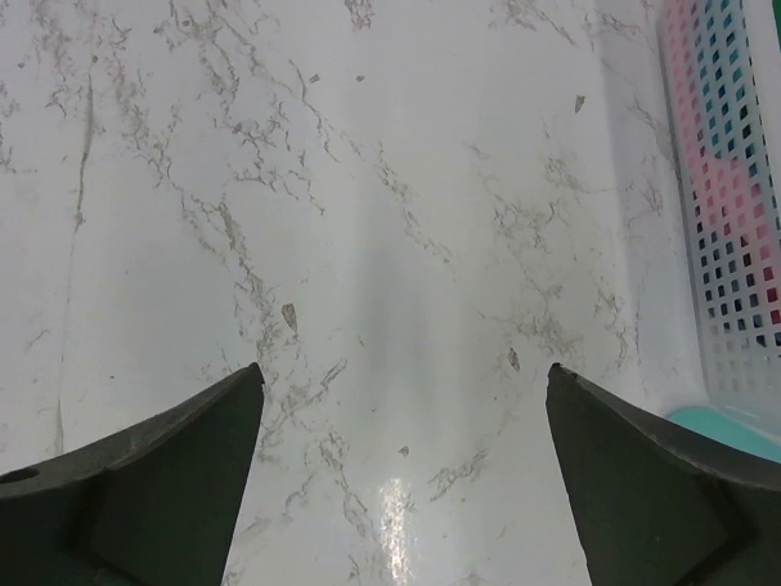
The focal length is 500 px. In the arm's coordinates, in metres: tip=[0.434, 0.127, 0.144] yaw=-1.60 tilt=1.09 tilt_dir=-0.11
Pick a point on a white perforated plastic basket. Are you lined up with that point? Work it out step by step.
White perforated plastic basket: at (734, 258)
Spot straight below the gripper: (368, 399)
Offset right in the picture ~ 0.189 m
Offset up in the picture ~ 0.071 m
Picture right, in the arm's axes = (cos(yaw), sin(yaw)) = (cos(-1.60), sin(-1.60)) = (-0.029, -1.000)
Picture up, in the arm's axes = (-sin(yaw), cos(yaw)) = (1.000, -0.029)
Move = offset right * picture right + offset up * picture up = 0.189 * (-0.029, -1.000) + 0.071 * (1.000, -0.029) = (0.066, -0.191) m
New position = tip + move = (0.434, 0.127) + (0.066, -0.191) = (0.500, -0.064) m
Distance to move = sqrt(0.066**2 + (-0.191)**2) = 0.202 m
Lined up (within 0.02 m)? 0.202 >= 0.02, so no
